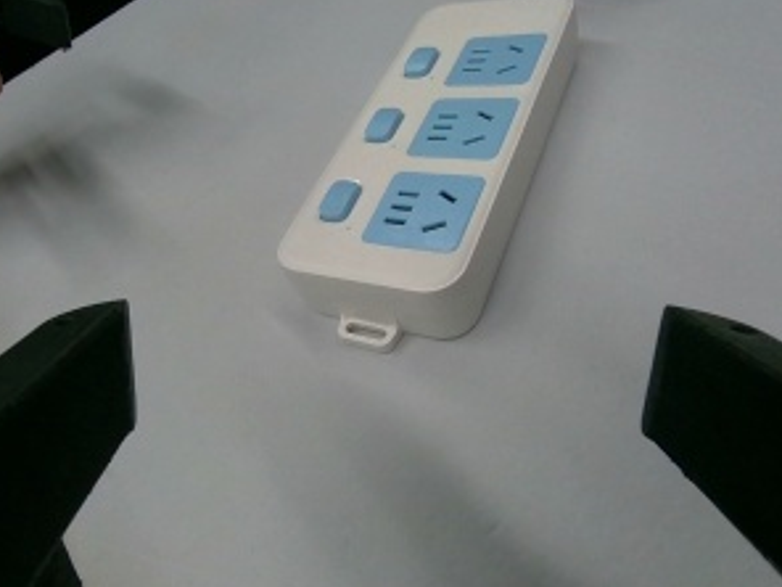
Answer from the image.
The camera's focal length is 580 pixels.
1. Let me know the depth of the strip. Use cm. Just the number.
20.5
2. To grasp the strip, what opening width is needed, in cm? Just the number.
7.4
